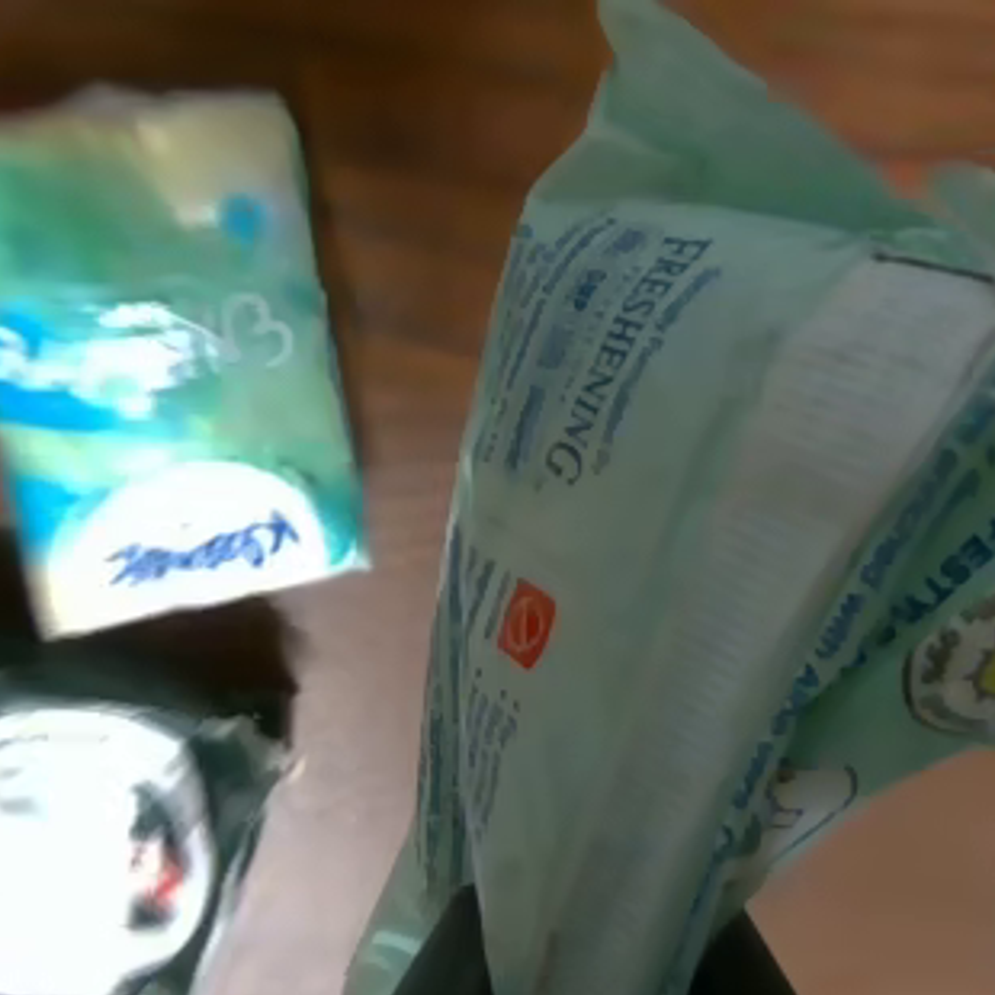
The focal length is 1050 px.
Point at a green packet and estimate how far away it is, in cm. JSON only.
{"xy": [117, 226], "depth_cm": 13.9}
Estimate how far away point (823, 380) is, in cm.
7.2
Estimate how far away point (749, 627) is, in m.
0.072
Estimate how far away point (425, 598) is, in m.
0.207
